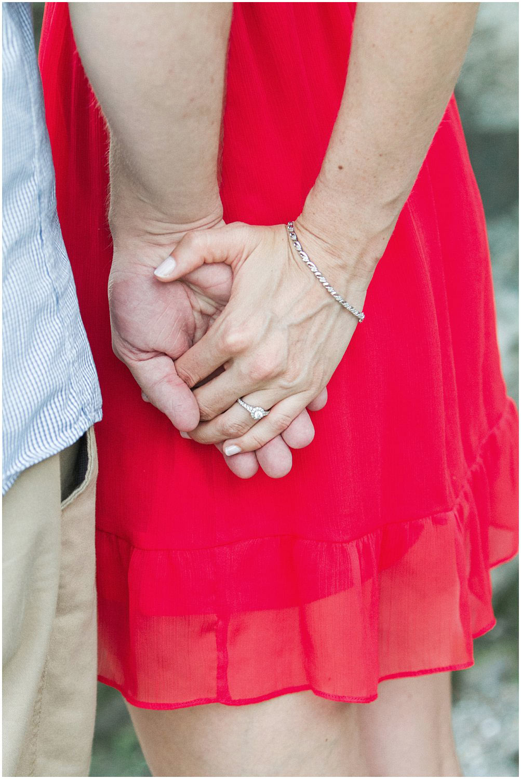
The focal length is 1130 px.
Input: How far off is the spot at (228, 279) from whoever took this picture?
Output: About 58.6 centimetres.
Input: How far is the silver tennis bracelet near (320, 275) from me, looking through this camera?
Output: About 58.3 centimetres.
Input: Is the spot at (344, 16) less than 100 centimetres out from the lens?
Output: Yes.
